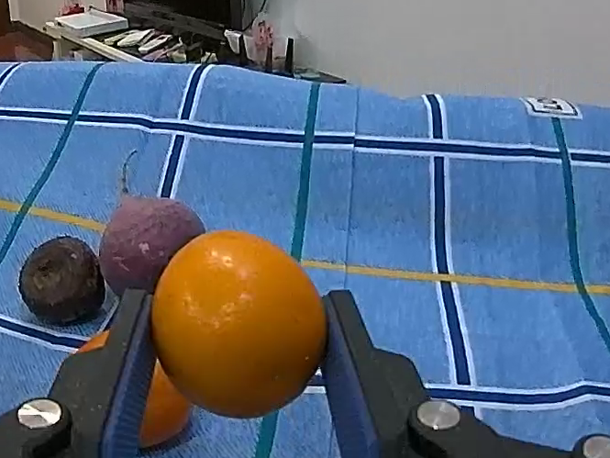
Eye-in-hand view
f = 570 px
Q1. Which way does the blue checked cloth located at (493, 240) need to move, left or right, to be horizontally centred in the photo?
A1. Left

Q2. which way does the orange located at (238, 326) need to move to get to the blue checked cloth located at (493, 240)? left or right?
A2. Right

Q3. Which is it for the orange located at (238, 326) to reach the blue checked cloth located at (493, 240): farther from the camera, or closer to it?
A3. Farther

